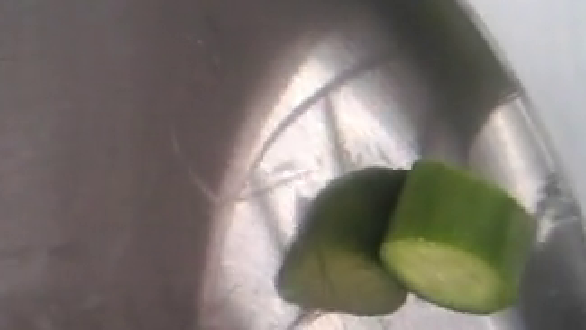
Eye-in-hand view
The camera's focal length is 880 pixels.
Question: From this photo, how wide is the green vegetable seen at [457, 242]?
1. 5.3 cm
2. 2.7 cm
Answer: 2

